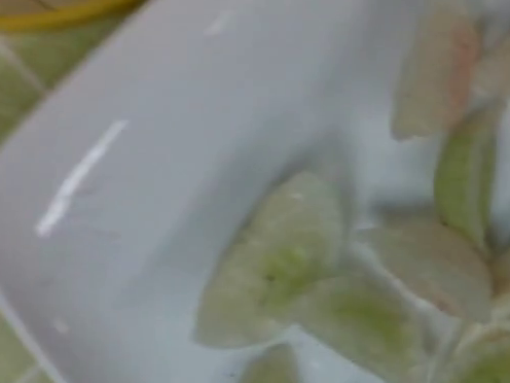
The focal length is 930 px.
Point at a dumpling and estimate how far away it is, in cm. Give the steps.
Position in the image: (285, 250)
Edge pixels: (217, 347), (331, 187)
Size in pixels = √((331 − 217)² + (347 − 187)²) = 196 px
Physical size ≈ 5.9 cm
Distance = focal length × physical size / size in pixels = 930 × 5.9 / 196 = 28.0 cm
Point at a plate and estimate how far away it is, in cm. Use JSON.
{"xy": [230, 94], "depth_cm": 28.5}
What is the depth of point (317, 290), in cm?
28.6
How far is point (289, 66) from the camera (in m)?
0.284
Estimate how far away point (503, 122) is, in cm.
29.2
